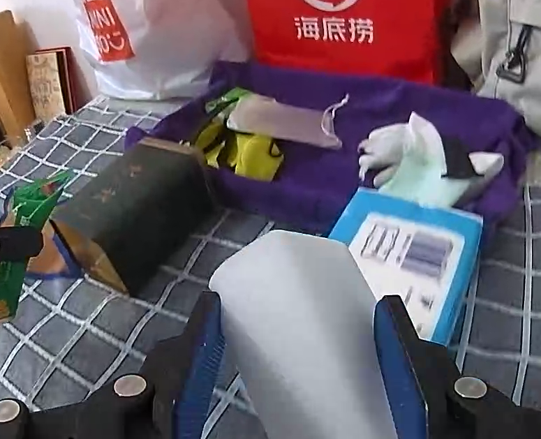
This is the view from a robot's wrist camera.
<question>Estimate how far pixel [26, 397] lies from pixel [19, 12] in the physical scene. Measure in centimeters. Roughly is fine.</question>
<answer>About 97 cm.</answer>
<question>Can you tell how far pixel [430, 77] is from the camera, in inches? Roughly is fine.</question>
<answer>About 17 in.</answer>
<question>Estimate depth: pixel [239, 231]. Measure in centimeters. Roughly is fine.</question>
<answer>About 36 cm.</answer>
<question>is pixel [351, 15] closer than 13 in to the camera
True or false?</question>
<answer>False.</answer>
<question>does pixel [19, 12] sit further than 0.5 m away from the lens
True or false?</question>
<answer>True.</answer>
